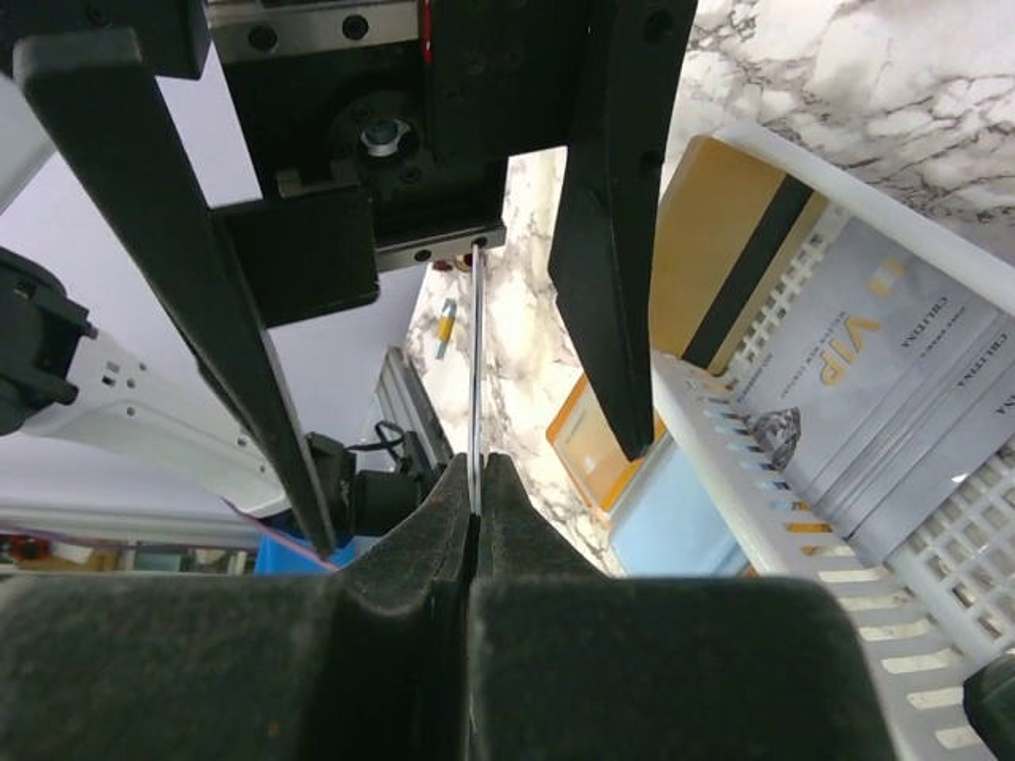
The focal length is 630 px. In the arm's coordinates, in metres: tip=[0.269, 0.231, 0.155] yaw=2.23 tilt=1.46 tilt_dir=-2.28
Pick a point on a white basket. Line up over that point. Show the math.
White basket: at (931, 611)
Going straight down, the gripper lands at: (846, 524)
Gap right in the image ≈ 0.014 m
Gap up in the image ≈ -0.029 m
Image right, in the arm's axes = (cos(yaw), sin(yaw)) = (cos(2.23), sin(2.23)) = (-0.612, 0.790)
Image up, in the arm's axes = (-sin(yaw), cos(yaw)) = (-0.790, -0.612)
Move = gap right * image right + gap up * image up = 0.014 * (-0.612, 0.790) + (-0.029) * (-0.790, -0.612) = (0.014, 0.029) m
Goal = tip + move = (0.269, 0.231) + (0.014, 0.029) = (0.283, 0.260) m
Length of the move = sqrt(0.014^2 + 0.029^2) = 0.032 m
Lined up before moving (within 0.02 m)? 0.032 >= 0.02, so no
